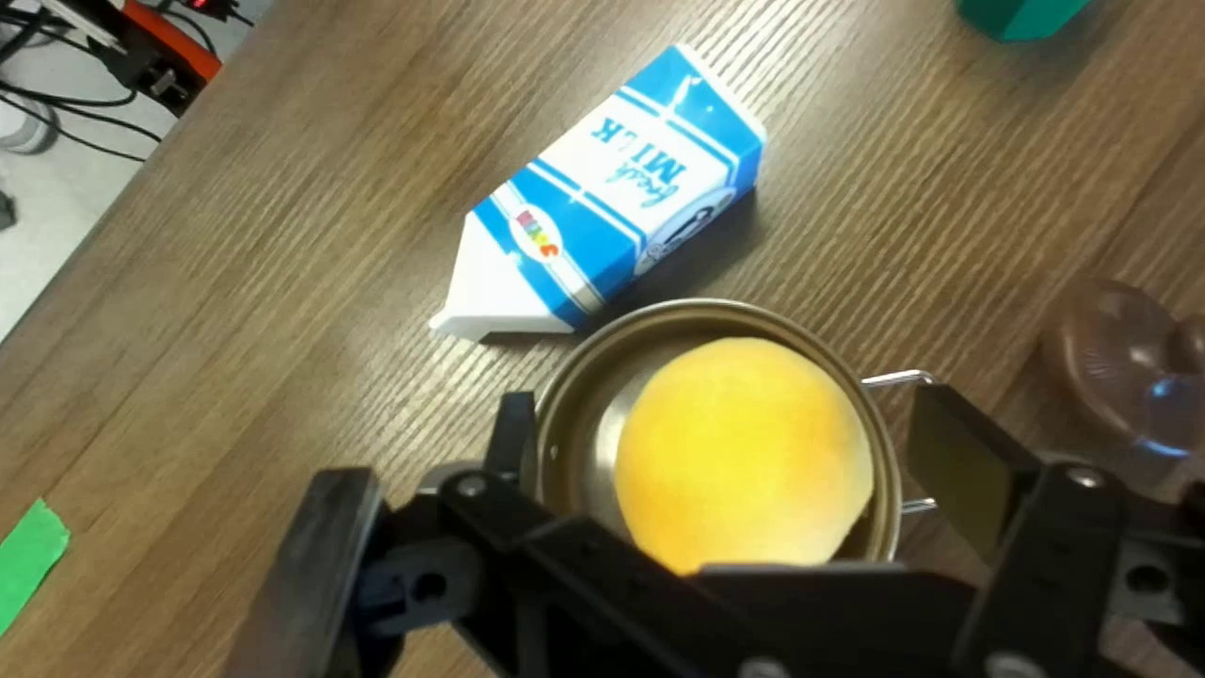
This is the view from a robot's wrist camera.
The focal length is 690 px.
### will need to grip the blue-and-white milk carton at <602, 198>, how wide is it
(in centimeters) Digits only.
4.4

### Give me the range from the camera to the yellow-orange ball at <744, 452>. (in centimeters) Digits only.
15.2

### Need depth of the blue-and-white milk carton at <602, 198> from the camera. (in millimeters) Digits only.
186

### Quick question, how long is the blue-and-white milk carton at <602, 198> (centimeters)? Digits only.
10.3

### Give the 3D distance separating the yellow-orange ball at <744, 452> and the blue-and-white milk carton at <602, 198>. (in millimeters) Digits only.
78

